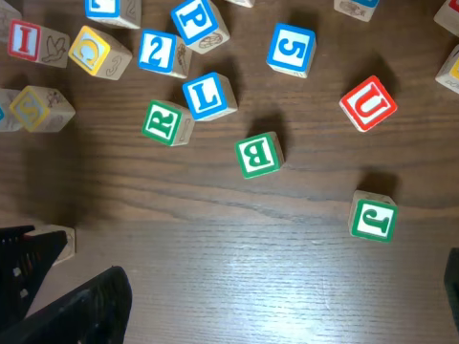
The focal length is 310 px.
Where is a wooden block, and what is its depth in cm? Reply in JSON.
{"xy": [98, 53], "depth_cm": 24.8}
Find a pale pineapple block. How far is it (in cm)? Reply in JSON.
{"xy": [43, 110], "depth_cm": 26.4}
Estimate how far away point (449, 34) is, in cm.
23.5
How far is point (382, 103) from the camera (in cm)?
22.1
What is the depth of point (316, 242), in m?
0.275
